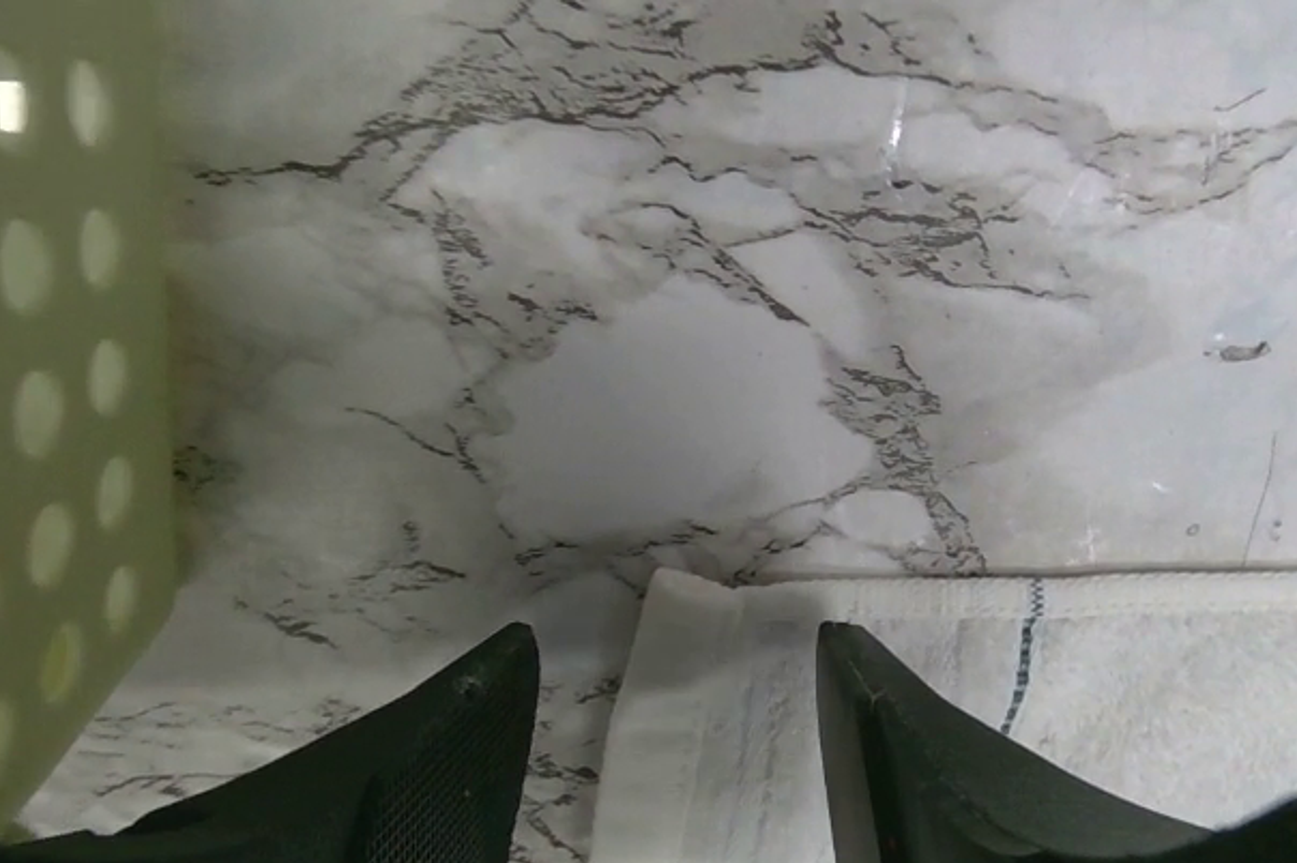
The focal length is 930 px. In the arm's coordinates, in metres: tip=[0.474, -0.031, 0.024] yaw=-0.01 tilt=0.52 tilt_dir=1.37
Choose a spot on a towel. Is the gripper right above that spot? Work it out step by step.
Towel: pixel (1227, 692)
Where the gripper would land: (672, 620)
Error right in the picture ~ 0.104 m
Error up in the picture ~ -0.020 m
Picture right, in the arm's axes = (cos(yaw), sin(yaw)) = (cos(-0.01), sin(-0.01)) = (1.000, -0.010)
Picture up, in the arm's axes = (-sin(yaw), cos(yaw)) = (0.010, 1.000)
Move = error right * picture right + error up * picture up = 0.104 * (1.000, -0.010) + (-0.020) * (0.010, 1.000) = (0.104, -0.021) m
Target = tip + move = (0.474, -0.031) + (0.104, -0.021) = (0.578, -0.052) m
Length of the move = sqrt(0.104**2 + (-0.021)**2) = 0.106 m
Lined up (within 0.02 m)? 0.106 >= 0.02, so no
